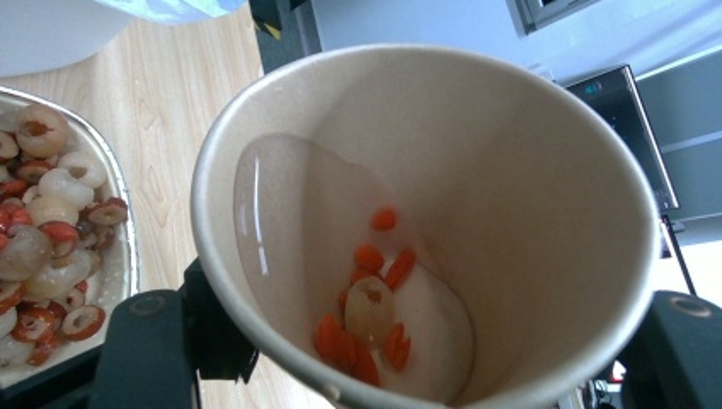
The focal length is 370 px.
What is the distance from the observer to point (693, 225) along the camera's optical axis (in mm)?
2010

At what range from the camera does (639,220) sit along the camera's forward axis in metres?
0.068

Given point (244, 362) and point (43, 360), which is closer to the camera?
point (244, 362)

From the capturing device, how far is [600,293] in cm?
6.9

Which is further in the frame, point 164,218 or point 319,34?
point 319,34

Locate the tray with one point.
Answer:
(51,222)

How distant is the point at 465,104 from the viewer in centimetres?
10.6

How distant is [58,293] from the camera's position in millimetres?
164

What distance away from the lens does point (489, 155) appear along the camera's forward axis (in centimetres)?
11.0

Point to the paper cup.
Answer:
[441,212]

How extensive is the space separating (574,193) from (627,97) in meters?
1.774

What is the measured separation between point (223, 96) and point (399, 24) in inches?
50.73

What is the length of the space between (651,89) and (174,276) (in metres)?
2.464

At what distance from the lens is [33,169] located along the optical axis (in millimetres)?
174

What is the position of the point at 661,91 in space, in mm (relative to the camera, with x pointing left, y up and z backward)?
(-1596, 599, -1943)

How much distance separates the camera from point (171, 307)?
2.56 inches

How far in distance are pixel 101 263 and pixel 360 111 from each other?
18.1cm

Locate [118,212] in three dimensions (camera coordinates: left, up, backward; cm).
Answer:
(12.7, -0.4, -19.4)
